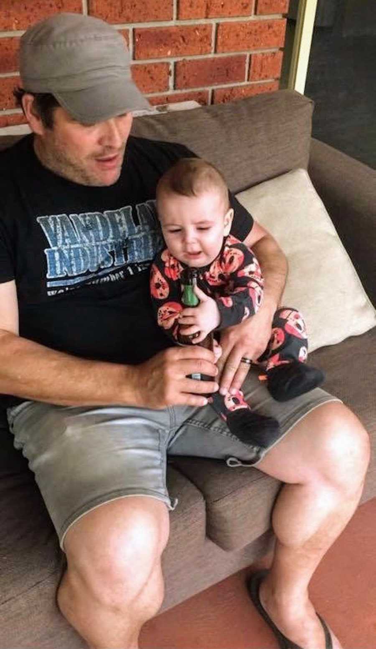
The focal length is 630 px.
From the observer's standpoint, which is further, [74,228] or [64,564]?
[74,228]

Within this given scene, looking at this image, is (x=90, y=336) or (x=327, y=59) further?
(x=327, y=59)

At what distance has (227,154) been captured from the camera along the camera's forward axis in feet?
6.13

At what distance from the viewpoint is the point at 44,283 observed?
4.49ft

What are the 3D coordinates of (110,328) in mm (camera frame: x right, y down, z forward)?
(-174, 10, 1425)

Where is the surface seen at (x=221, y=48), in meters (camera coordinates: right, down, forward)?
(0.12, -0.98, 2.23)

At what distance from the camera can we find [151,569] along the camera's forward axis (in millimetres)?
1135

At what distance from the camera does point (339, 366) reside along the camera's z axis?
169 centimetres

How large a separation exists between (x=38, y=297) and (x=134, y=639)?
0.72 metres

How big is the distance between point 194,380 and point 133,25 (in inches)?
52.1

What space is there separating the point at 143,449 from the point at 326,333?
716 millimetres

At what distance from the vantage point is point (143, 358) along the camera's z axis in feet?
4.68

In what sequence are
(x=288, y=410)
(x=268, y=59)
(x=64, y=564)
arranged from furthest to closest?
1. (x=268, y=59)
2. (x=288, y=410)
3. (x=64, y=564)

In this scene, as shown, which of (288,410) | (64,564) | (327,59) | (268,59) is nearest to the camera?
(64,564)

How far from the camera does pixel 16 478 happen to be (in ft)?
4.40

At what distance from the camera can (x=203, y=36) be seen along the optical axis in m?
2.16

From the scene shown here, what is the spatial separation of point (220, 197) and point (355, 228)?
0.75 m

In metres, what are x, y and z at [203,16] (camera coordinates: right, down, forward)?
(0.05, -1.04, 2.13)

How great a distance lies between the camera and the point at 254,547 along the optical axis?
1.50 m

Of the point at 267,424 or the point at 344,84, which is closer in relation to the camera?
the point at 267,424

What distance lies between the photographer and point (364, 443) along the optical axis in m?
1.34

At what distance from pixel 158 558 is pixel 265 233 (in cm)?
88

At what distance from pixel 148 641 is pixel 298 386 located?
2.34 ft
